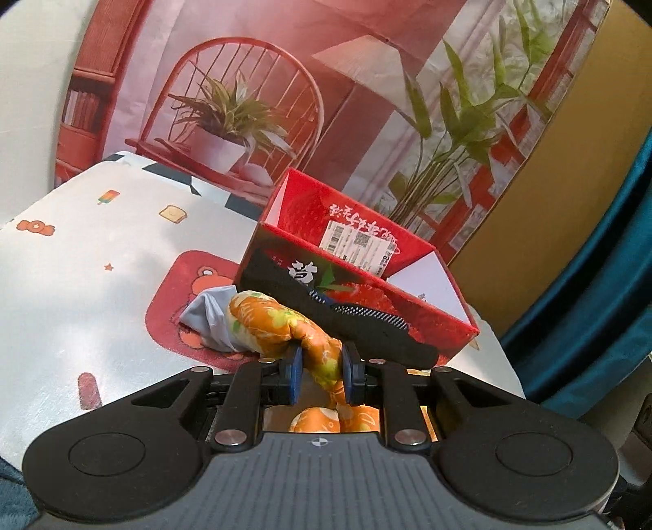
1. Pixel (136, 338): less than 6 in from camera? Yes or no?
no
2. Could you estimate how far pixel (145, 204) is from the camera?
Approximately 402 mm.
